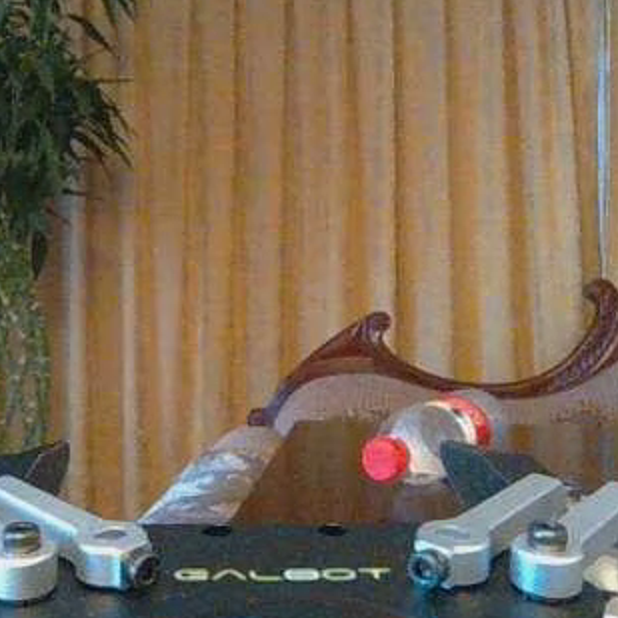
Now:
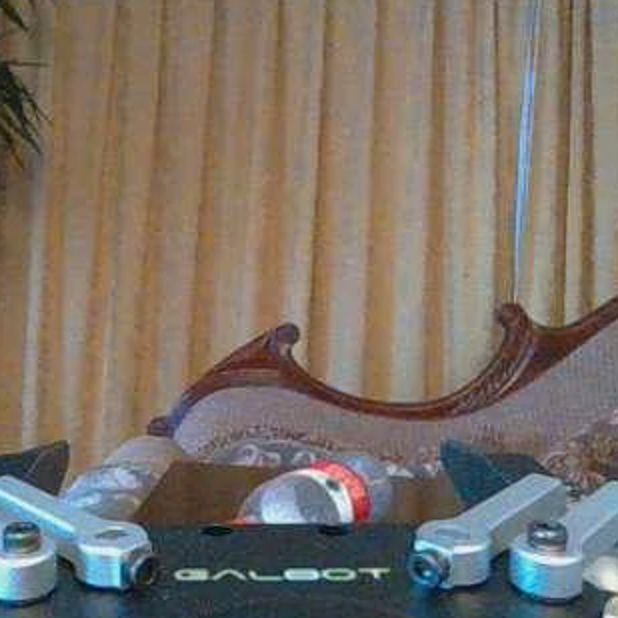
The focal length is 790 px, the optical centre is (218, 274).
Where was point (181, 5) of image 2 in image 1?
[252, 14]
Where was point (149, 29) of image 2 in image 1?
[222, 40]
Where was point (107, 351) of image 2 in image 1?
[200, 351]
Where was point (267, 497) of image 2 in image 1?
[398, 425]
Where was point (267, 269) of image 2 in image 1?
[351, 262]
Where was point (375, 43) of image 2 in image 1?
[444, 35]
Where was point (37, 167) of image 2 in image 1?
[125, 178]
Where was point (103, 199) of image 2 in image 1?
[188, 205]
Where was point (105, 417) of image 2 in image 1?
[202, 411]
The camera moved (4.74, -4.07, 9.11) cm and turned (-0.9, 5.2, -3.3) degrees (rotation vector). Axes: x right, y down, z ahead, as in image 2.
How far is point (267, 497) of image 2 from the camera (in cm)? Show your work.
In image 1: (398, 425)
Lens distortion: small
With the camera's turn undone = (398, 425) rotated by (0.9, -5.2, 3.3) degrees = (315, 418)
Disparity in y = 418 - 497 = -79 px
Pixels from centre = 418 - 274 = 144 px
Depth = (focal length × move down - pixels from centre × move ahead) / disparity = (790 × (-4.07) - 144 × 9.11) / (-79) = (-3215.3 - 1311.84) / (-79) = -4527.14 / (-79) = 57.3 cm
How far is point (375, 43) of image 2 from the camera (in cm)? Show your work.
In image 1: (444, 35)
Lens distortion: small
With the camera's turn undone = (444, 35) rotated by (0.9, -5.2, 3.3) degrees = (382, 38)
Disparity in x = 382 - 375 = 7 px, too small to triangulate
Depth ≈ 249.7 cm
